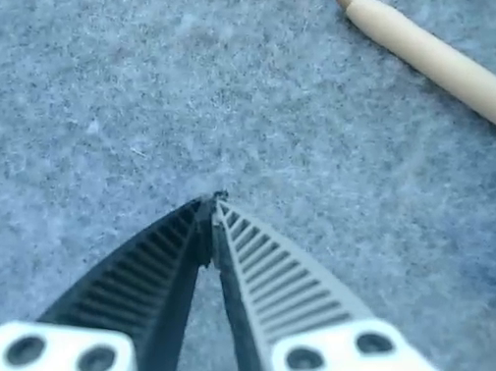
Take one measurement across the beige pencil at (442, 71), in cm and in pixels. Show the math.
True span ≈ 1.1 cm
Edge pixels: (435, 82), (457, 51)
Span in pixels = sqrt((457 - 435)^2 + (82 - 51)^2) = 38 px
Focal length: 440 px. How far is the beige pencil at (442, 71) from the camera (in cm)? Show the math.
Depth = focal length * true span / span in pixels = 440 * 1.1 / 38 = 12.7 cm
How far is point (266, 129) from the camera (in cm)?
14.6
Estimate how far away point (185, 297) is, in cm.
10.2
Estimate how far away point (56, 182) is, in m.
0.161
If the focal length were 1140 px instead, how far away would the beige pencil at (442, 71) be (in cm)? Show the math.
Depth = focal length * true span / span in pixels = 1140 * 1.1 / 38 = 33.0 cm
